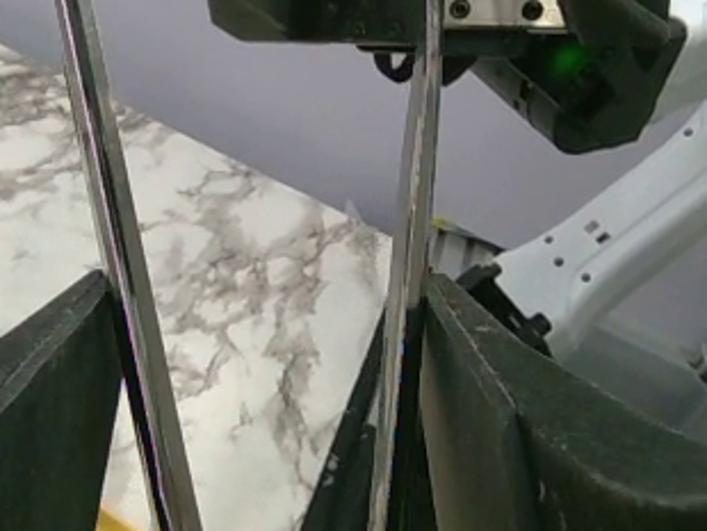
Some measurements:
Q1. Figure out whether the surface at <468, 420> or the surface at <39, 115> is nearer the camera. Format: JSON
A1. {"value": "surface at <468, 420>"}

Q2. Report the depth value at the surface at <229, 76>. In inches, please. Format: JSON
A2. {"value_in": 33.1}

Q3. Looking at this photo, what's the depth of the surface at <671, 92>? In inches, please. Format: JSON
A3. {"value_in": 16.5}

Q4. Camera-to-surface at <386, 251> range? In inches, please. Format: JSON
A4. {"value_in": 32.3}

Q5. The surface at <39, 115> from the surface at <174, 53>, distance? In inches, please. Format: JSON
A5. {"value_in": 5.7}

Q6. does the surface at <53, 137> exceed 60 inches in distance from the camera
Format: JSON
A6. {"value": false}

